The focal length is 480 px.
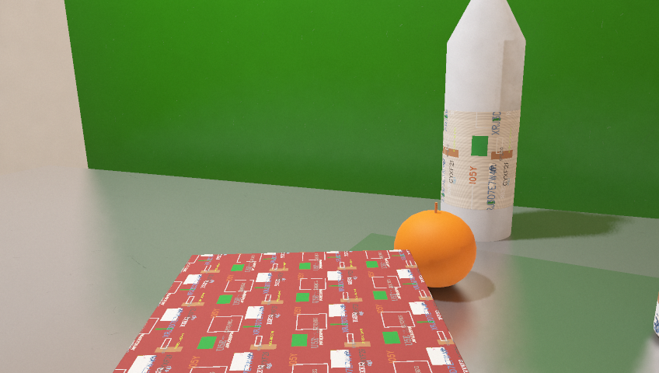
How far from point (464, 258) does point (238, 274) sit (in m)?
0.204

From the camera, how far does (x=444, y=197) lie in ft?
1.981

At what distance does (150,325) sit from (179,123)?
0.847 m

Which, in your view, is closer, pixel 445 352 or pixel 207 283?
pixel 445 352

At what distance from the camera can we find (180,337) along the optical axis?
27.3cm

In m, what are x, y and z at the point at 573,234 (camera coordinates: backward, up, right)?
(-0.599, -0.059, 0.304)

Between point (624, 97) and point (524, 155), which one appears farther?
point (524, 155)

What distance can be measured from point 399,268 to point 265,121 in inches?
26.71

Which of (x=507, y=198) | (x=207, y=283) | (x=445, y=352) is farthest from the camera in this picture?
(x=507, y=198)

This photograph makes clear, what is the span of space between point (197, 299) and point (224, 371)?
85 millimetres

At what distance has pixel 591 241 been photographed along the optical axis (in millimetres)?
575

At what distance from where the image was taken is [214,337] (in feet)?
0.893

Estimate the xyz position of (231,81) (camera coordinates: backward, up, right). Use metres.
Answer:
(-0.993, 0.217, -0.203)

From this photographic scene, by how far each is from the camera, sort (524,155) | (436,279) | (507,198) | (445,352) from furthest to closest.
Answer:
(524,155), (507,198), (436,279), (445,352)

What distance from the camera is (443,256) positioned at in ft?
1.401

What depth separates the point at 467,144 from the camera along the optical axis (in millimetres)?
560

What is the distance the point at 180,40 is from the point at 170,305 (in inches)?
32.82

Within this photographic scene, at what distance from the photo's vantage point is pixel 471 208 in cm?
57.4

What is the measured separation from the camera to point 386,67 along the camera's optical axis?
0.861m

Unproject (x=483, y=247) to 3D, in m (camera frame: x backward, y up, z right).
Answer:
(-0.562, -0.071, 0.180)

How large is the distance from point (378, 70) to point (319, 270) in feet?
1.917

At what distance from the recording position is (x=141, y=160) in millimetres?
1139
